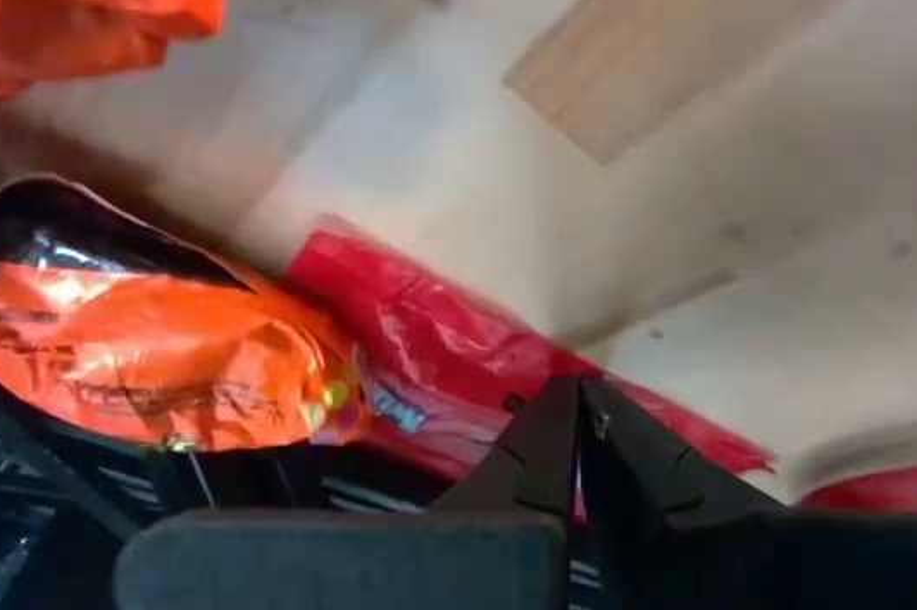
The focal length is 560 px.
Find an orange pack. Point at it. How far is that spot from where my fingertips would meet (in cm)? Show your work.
Where the fingertips would meet: pixel (581, 404), depth ≈ 11.0 cm
Orange pack: pixel (143, 338), depth ≈ 7.8 cm
Forward = object depth - fingertip depth = 7.8 - 11.0 = -3.2 cm
Right of the fingertips ≈ -6.4 cm
Down from the fingertips ≈ -1.5 cm
Total distance = sqrt(forward^2 + right^2 + down^2) = sqrt((-3.2)^2 + (-6.4)^2 + (-1.5)^2) = 7.3 cm
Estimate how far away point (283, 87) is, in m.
0.067
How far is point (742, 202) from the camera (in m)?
0.073
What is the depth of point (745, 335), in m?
0.099
